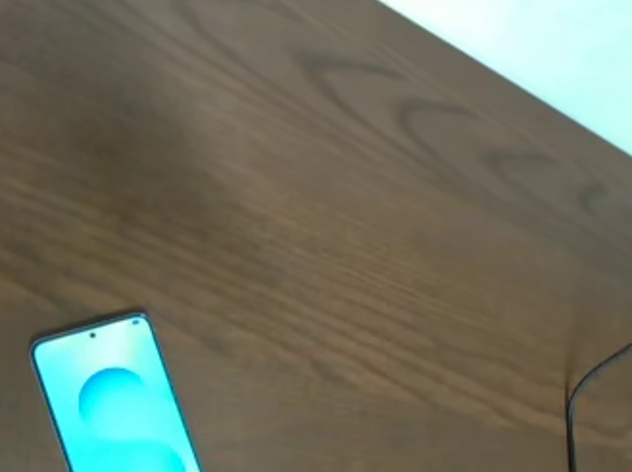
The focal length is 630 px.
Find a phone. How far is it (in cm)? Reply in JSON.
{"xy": [129, 455], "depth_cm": 35.3}
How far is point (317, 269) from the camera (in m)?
0.459
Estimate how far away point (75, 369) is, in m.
0.349
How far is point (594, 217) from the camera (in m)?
0.660
